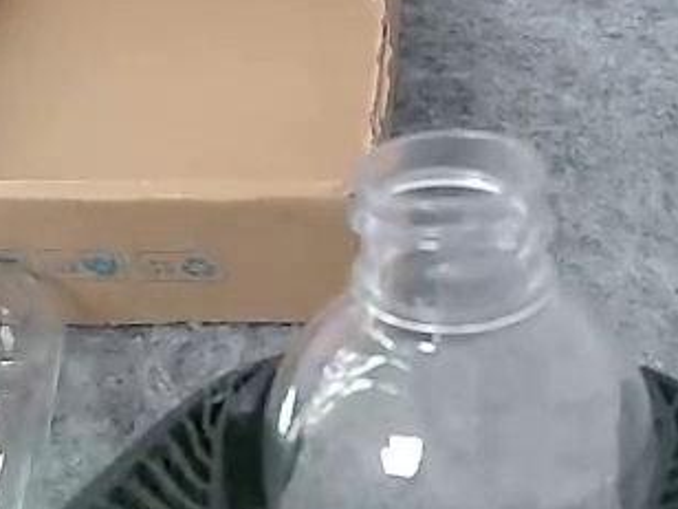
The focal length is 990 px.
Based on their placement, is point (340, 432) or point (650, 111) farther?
point (650, 111)

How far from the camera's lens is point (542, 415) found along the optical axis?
11.5 centimetres

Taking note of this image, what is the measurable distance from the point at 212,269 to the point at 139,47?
0.439ft

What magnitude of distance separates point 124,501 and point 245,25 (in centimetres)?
27.6

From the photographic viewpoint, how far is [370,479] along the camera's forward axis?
116 mm

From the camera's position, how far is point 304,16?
0.36m

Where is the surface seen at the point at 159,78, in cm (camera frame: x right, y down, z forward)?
(-6.3, -6.2, 35.2)

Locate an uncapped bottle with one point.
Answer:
[452, 241]

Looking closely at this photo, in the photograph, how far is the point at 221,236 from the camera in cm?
24.9

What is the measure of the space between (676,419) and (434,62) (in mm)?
233

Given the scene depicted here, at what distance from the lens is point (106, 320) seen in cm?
28.9

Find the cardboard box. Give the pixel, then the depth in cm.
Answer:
[130,38], 36.6 cm

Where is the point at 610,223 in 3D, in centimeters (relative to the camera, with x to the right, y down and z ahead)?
(8.0, -0.9, 28.6)

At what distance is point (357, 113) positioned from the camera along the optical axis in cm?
32.9

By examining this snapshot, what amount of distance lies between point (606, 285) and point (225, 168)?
12.7 centimetres

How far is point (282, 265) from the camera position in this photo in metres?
0.26

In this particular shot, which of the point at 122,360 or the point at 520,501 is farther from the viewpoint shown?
the point at 122,360

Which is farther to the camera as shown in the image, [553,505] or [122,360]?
[122,360]

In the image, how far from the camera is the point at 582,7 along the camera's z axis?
34.4 centimetres
